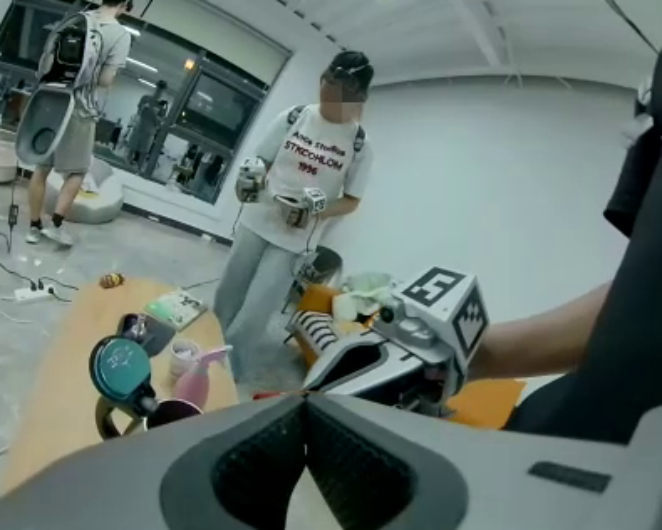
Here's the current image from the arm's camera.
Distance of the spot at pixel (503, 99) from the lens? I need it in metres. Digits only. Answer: 1.7
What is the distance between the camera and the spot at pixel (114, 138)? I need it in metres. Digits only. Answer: 2.3
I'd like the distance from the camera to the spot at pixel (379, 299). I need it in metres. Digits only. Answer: 1.7
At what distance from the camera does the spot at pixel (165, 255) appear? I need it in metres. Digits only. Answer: 2.0
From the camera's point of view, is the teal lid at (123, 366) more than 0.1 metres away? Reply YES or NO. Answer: YES
